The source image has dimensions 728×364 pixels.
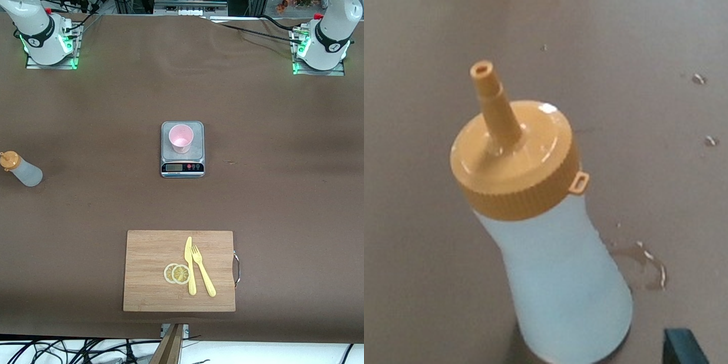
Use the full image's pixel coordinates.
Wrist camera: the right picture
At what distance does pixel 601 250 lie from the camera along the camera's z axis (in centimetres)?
28.0

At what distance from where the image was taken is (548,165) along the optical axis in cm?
21.7

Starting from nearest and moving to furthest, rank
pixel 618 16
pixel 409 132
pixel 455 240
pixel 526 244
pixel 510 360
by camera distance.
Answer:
pixel 526 244
pixel 510 360
pixel 455 240
pixel 409 132
pixel 618 16

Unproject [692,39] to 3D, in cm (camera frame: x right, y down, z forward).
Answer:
(13.2, -12.8, 48.8)

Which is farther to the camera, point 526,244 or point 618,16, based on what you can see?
point 618,16

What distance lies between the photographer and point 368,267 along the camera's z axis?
0.408 m

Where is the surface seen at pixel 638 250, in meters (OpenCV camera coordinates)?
(0.061, 0.044, 0.370)

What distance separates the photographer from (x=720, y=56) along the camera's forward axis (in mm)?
468

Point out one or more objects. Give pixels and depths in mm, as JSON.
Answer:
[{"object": "bottle", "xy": [545, 250], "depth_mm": 247}]

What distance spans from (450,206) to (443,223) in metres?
0.014

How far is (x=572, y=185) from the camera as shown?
227 millimetres

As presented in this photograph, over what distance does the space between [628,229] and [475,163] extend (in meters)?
0.183

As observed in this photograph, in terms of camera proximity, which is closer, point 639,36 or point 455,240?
point 455,240

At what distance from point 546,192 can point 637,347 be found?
0.153m

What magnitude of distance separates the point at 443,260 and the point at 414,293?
29 mm

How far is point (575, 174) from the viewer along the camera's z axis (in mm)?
228

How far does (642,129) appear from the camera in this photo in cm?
43.5

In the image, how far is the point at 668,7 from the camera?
525 millimetres
